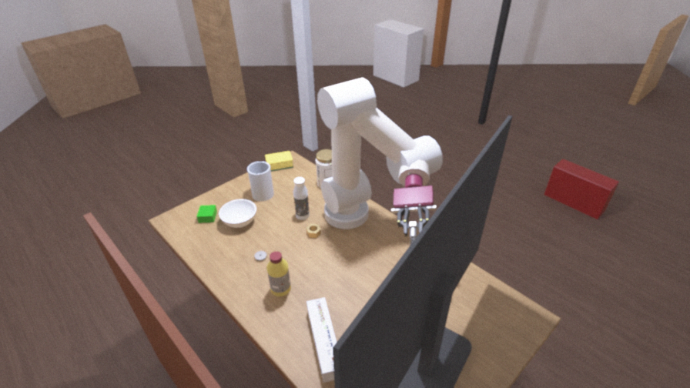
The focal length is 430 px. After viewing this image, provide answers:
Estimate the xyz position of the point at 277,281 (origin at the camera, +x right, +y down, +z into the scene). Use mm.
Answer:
(-167, 217, 1061)

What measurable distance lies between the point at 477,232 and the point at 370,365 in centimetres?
49.5

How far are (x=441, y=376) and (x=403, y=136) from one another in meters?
0.583

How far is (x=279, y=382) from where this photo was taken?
1.582 metres

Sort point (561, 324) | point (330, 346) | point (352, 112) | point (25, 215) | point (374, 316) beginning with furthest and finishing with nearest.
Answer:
point (25, 215), point (561, 324), point (352, 112), point (330, 346), point (374, 316)

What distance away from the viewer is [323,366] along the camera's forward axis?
90.5 cm

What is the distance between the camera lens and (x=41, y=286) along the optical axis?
6.405 feet

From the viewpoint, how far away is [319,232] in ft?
4.142

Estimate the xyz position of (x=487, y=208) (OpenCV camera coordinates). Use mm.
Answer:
(330, 33, 987)

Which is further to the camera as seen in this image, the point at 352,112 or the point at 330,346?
the point at 352,112

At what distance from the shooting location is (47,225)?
2280mm

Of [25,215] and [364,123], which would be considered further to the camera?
[25,215]

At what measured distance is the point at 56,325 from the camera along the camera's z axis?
1.790m

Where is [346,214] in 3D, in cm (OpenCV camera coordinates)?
(0.6, 6.1, 128.8)

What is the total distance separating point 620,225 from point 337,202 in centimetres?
176.5

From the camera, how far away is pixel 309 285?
1123 mm

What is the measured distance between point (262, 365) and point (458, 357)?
940 mm

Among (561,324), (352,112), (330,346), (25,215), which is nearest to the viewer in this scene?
(330,346)

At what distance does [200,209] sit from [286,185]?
0.293 meters

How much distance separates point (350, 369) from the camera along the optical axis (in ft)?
1.691

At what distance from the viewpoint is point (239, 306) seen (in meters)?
1.074

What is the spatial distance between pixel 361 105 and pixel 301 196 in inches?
13.93
